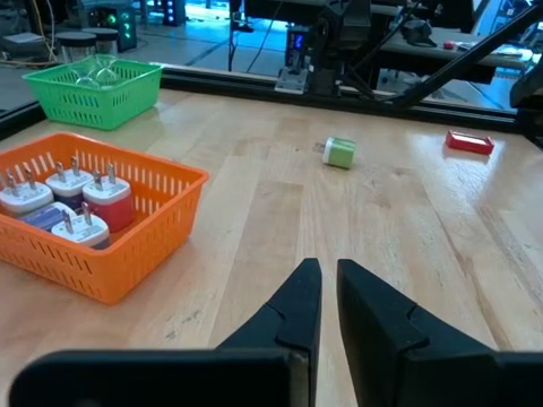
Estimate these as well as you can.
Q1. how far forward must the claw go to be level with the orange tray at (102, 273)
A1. 8.7 cm

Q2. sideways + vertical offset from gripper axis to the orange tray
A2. 12.0 cm left, 5.1 cm down

